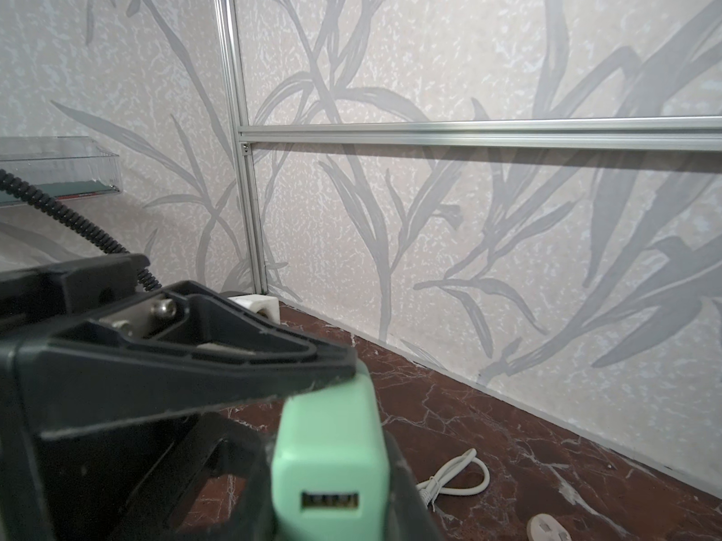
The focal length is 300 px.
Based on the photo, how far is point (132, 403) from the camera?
0.07 meters

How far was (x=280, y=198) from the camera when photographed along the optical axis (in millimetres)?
723

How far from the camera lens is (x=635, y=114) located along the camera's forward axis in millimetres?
381

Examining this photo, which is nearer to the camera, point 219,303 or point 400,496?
point 400,496

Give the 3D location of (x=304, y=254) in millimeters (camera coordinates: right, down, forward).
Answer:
(-143, -35, 741)

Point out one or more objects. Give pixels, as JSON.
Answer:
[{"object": "coiled white cable", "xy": [456, 480]}]

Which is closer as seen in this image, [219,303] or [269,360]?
[269,360]

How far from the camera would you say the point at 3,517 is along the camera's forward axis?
65 millimetres

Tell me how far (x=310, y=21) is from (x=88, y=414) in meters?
0.66

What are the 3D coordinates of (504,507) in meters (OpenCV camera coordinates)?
(0.169, 0.267, 0.389)

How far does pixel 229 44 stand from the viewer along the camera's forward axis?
2.069 feet

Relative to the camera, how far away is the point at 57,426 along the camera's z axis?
61 millimetres

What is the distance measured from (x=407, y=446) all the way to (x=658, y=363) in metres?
0.34

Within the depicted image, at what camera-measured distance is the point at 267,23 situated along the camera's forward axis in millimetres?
593

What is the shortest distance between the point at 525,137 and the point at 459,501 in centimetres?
43.0

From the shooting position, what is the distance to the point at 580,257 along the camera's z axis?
0.45 m

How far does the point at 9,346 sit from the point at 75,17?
66.8 centimetres

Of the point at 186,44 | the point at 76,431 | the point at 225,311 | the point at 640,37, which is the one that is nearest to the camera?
the point at 76,431
